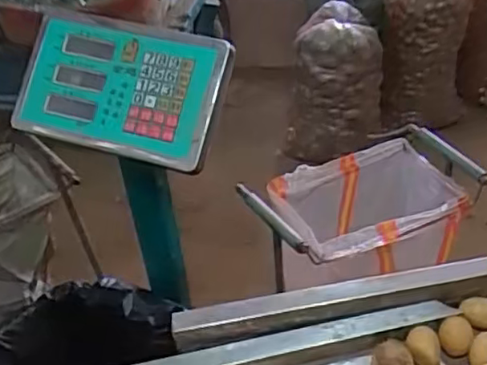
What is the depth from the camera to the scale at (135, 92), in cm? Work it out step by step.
Opposite edges: (27, 65), (217, 115)
True size across the line of sight ≈ 22.1 cm
Size in pixels = √((217 - 27)² + (115 - 65)²) = 196 px
Focal length ≈ 610 px
Depth = focal length · true size / size in pixels = 610 · 22.1 / 196 = 68.8 cm
